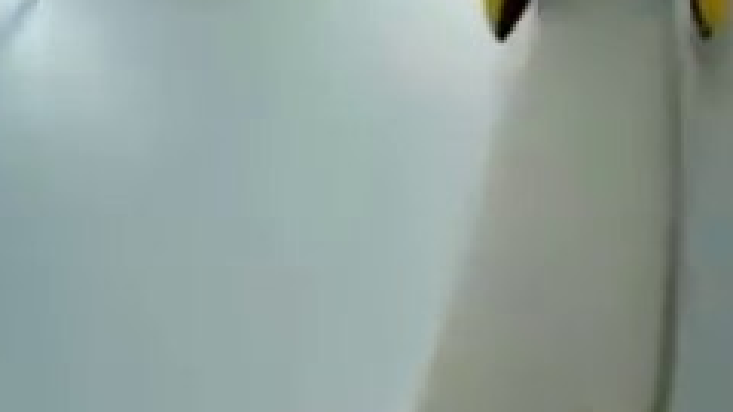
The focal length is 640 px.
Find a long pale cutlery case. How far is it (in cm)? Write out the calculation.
Location: (545, 306)
Edge pixels: (460, 269), (674, 332)
Size in pixels = √((674 − 460)² + (332 − 269)²) = 223 px
Real size ≈ 6.1 cm
Distance = focal length × real size ÷ size in pixels = 640 × 6.1 ÷ 223 = 17.5 cm
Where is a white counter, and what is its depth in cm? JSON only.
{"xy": [50, 321], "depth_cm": 21.4}
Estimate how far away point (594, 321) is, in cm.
16.0
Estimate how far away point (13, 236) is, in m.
0.25
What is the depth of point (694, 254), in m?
0.19
